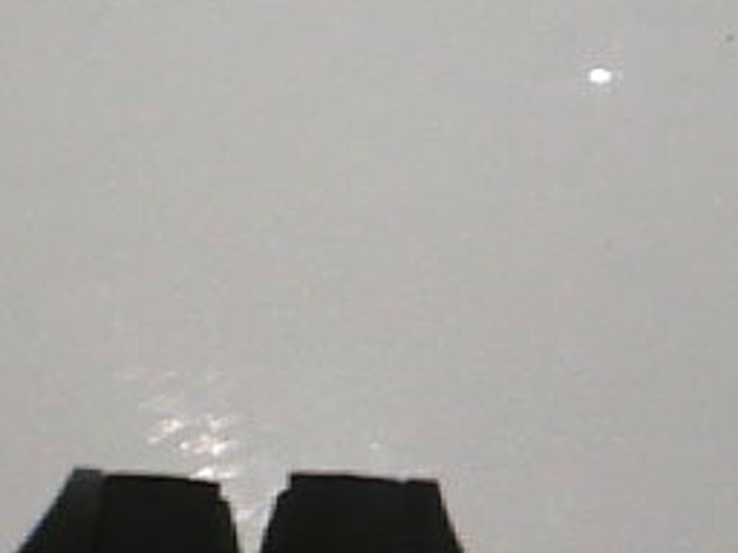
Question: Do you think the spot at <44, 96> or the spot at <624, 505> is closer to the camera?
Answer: the spot at <624, 505>

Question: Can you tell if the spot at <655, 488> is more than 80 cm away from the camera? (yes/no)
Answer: no

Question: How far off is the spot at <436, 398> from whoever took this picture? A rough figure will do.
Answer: 48 cm

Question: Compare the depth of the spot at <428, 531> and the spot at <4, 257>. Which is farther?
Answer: the spot at <4, 257>

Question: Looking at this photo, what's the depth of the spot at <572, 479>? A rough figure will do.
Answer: 45 cm

